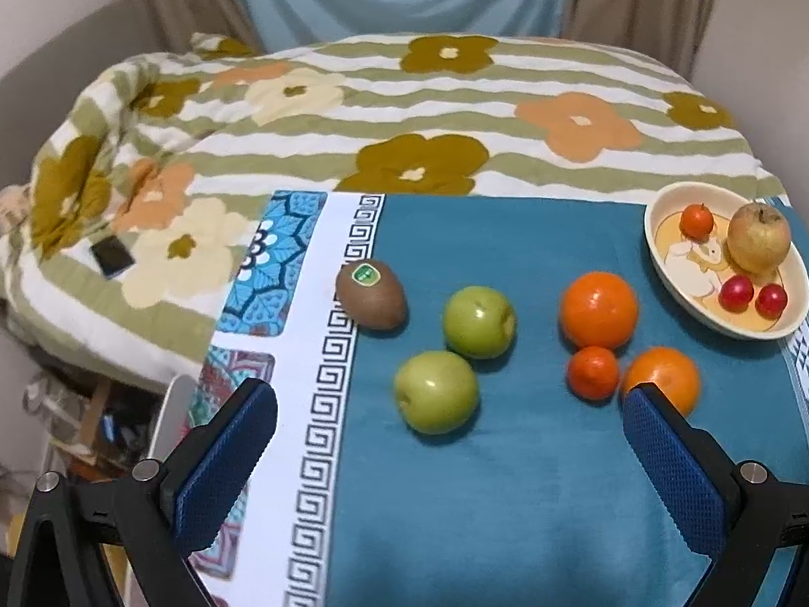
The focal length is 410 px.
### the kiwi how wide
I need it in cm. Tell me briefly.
roughly 5.5cm

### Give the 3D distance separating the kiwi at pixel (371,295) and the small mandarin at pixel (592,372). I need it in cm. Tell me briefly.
Just about 16.8cm.

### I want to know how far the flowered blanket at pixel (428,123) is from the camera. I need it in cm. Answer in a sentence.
Its depth is about 84.6cm.

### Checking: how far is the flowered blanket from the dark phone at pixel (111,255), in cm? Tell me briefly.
Best guess: 73.0cm.

